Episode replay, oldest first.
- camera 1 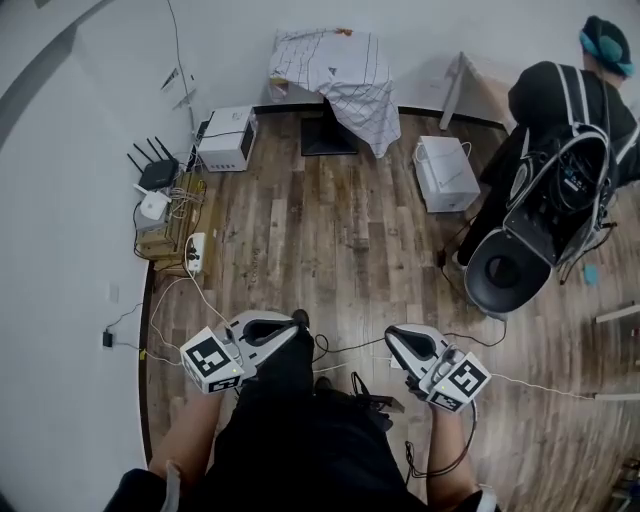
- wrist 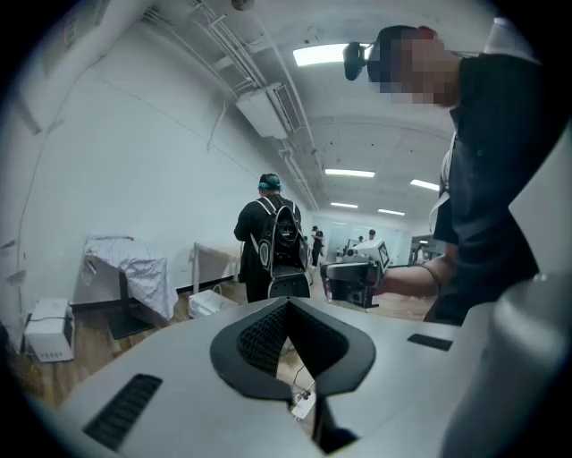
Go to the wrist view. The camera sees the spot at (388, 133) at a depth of 224 cm.
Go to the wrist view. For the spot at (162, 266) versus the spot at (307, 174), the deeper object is the spot at (307, 174).
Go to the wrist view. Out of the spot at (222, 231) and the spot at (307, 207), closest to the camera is the spot at (222, 231).
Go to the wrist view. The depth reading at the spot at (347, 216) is 615 cm.
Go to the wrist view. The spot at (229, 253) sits 145 cm from the camera.
